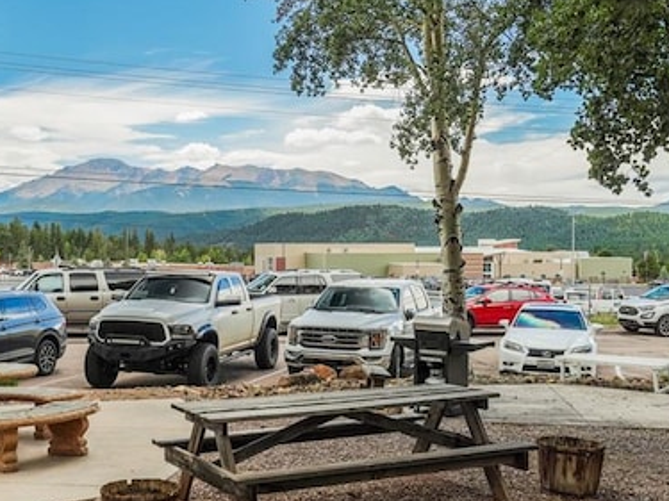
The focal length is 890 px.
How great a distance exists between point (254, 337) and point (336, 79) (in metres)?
5.30

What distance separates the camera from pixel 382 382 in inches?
423

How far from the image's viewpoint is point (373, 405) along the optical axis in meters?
6.01

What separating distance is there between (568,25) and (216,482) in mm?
6303

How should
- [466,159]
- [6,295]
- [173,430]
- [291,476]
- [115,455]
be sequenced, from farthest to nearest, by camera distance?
1. [466,159]
2. [6,295]
3. [173,430]
4. [115,455]
5. [291,476]

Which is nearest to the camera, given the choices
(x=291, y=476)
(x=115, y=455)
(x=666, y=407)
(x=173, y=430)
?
(x=291, y=476)

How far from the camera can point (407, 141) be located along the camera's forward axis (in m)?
17.1

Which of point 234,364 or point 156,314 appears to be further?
point 234,364

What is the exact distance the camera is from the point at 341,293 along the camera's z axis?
15981 mm

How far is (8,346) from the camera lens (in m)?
13.9

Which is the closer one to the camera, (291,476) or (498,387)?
(291,476)

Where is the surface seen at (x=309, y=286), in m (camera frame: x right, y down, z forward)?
(-0.77, 1.08, 26.80)

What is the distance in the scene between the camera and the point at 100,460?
7.41 metres

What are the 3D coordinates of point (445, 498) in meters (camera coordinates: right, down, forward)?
(0.79, 1.80, 6.48)

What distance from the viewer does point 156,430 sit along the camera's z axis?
29.4 feet

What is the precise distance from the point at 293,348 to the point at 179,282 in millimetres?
2253

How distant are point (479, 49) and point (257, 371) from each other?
7.11 m

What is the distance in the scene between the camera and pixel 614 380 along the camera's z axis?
14358mm

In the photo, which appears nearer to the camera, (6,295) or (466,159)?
(6,295)

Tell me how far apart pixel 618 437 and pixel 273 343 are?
28.6 ft

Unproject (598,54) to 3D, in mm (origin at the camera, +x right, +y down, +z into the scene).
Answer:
(2716, -2029, 9457)

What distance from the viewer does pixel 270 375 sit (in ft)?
52.1

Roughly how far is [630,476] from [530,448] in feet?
4.62
